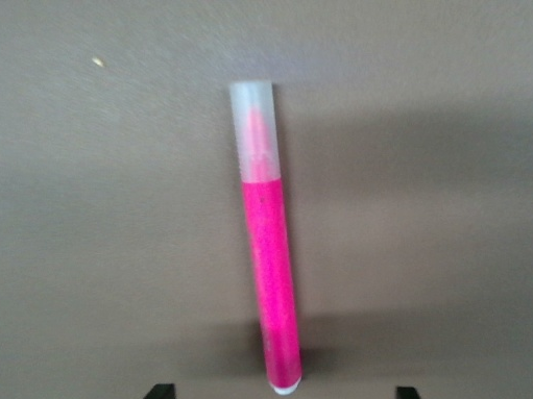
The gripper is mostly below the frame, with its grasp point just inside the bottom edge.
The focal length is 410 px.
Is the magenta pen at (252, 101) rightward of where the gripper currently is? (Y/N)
N
